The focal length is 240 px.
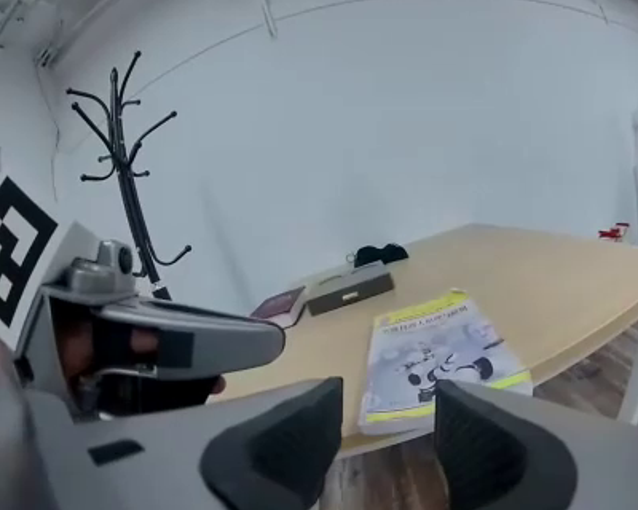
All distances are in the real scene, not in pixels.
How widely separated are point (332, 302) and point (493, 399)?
1.890 feet

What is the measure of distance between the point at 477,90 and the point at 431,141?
42.6 cm

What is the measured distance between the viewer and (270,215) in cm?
124.6

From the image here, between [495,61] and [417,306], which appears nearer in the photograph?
[417,306]

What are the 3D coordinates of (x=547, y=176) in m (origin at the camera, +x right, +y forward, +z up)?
(1.282, 0.958, 0.497)

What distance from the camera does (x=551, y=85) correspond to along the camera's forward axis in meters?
0.855

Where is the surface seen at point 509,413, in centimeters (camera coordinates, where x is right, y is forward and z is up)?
(5.9, 5.3, -5.3)

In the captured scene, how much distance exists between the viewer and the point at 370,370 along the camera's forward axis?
0.302 metres

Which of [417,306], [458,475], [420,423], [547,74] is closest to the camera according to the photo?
[458,475]

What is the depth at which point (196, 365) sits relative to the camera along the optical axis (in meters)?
0.122

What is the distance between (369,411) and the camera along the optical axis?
0.757 feet

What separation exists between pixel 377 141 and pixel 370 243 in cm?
50.8

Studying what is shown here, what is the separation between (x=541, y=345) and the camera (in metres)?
0.203

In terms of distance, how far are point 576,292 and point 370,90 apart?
1225 millimetres

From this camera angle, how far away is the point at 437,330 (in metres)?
0.324

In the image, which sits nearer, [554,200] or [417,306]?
[417,306]

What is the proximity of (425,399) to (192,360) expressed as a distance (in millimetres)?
222

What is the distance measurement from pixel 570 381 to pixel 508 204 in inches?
38.45

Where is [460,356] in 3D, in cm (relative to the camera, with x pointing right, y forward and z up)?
(16.9, 24.8, -12.8)

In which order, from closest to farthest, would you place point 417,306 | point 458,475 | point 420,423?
point 458,475
point 420,423
point 417,306

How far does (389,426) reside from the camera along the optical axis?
0.208 m

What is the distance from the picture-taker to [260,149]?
3.927 ft
